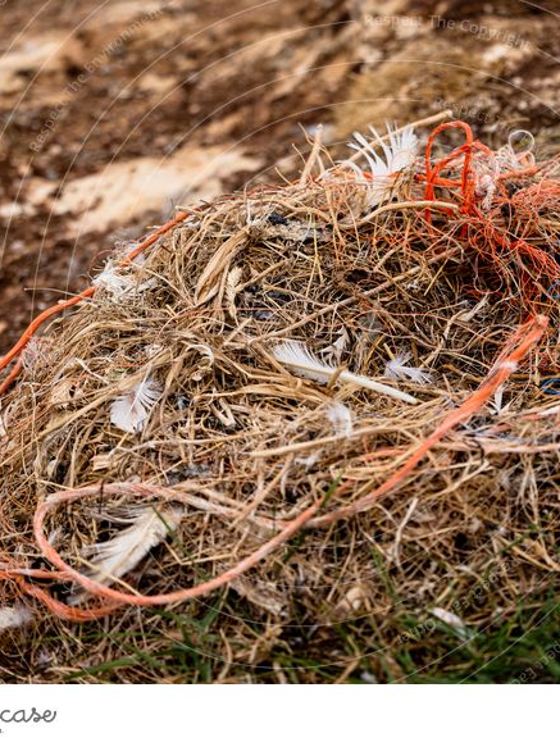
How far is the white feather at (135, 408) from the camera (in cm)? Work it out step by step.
Endpoints: (149, 377), (121, 430)
Actual span: about 17.4 cm
Span in pixels = sqrt((149 - 121)^2 + (430 - 377)^2) = 60 px
Focal length: about 810 px
Depth = focal length * actual span / span in pixels = 810 * 17.4 / 60 = 234.9 cm
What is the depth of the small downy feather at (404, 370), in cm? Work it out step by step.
Endpoints: (384, 369), (431, 378)
Actual span: about 14.4 cm
Span in pixels = sqrt((431 - 384)^2 + (378 - 369)^2) = 48 px
Depth = focal length * actual span / span in pixels = 810 * 14.4 / 48 = 243.0 cm
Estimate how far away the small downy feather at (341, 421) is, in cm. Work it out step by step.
Endpoints: (339, 402), (339, 436)
Actual span: about 9.3 cm
Span in pixels = 436 - 402 = 34 px
Depth = focal length * actual span / span in pixels = 810 * 9.3 / 34 = 221.6 cm
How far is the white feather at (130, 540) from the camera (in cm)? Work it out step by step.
Endpoints: (90, 576), (177, 509)
Actual span: about 28.7 cm
Span in pixels = sqrt((177 - 90)^2 + (576 - 509)^2) = 110 px
Depth = focal length * actual span / span in pixels = 810 * 28.7 / 110 = 211.3 cm
